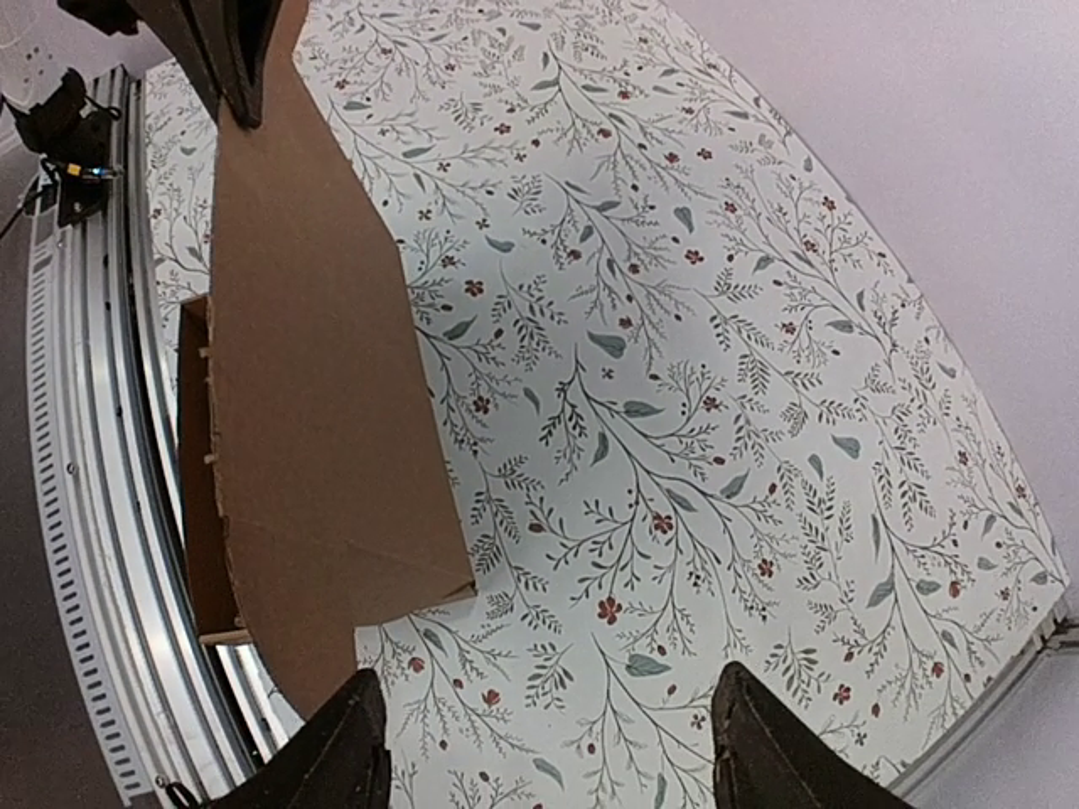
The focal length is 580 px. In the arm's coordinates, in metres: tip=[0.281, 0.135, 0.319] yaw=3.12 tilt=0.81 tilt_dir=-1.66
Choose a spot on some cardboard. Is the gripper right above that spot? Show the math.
Cardboard: at (334, 498)
Where the gripper would land: (515, 638)
Error right in the picture ≈ -0.068 m
Error up in the picture ≈ 0.055 m
Picture right, in the arm's axes = (cos(yaw), sin(yaw)) = (cos(3.12), sin(3.12)) = (-1.000, 0.022)
Picture up, in the arm's axes = (-sin(yaw), cos(yaw)) = (-0.022, -1.000)
Move = error right · picture right + error up · picture up = -0.068 · (-1.000, 0.022) + 0.055 · (-0.022, -1.000) = (0.067, -0.056) m
New position = tip + move = (0.281, 0.135) + (0.067, -0.056) = (0.348, 0.079) m
Length of the move = √(0.067² + (-0.056)²) = 0.087 m
Lined up (within 0.02 m)? 0.087 ≥ 0.02, so no
